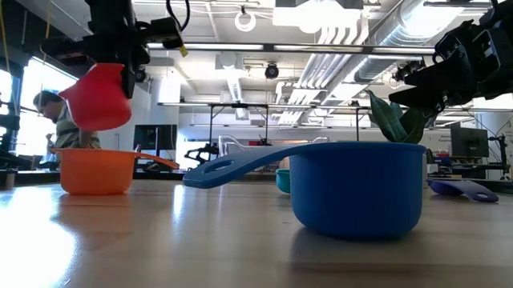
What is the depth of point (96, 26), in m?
0.355
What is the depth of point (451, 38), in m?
0.394
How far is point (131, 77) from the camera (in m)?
0.374
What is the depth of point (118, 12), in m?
0.364
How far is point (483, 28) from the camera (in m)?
0.313
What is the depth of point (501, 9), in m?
0.383
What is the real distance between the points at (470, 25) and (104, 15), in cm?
50.8
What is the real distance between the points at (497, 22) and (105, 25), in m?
0.565
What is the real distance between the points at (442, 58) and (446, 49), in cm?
1.7
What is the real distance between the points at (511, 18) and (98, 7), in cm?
58.3
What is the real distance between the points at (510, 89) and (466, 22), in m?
0.115
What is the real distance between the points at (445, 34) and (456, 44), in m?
0.023
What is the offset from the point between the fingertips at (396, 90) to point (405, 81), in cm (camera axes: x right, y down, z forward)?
-0.4, -0.6, -3.2
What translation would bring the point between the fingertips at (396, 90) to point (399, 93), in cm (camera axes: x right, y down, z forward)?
2.0, 0.0, 2.8
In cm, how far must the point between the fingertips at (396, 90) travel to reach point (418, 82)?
4.0
